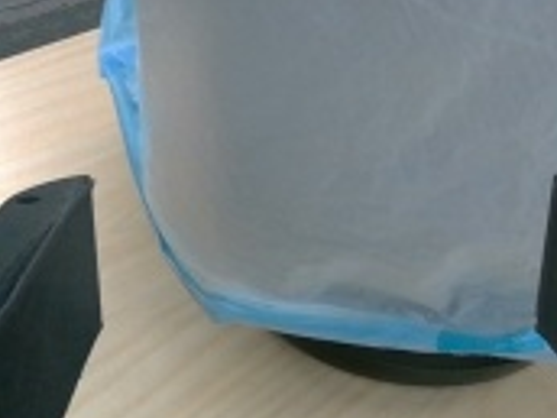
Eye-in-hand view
3D distance between the surface at 442,416 and the surface at 474,322 ... 99 mm
camera-to-surface at 474,322 distance ... 213 mm
lens-to-surface at 442,416 distance ... 297 mm
distance from the surface at 208,59 to the surface at 147,14 ... 22 mm
farther from camera (the surface at 147,14 vs the surface at 131,21) ... the surface at 131,21
shallower of the surface at 341,312 and the surface at 208,59 ... the surface at 208,59
the surface at 341,312 / the surface at 114,46 distance ... 150 mm
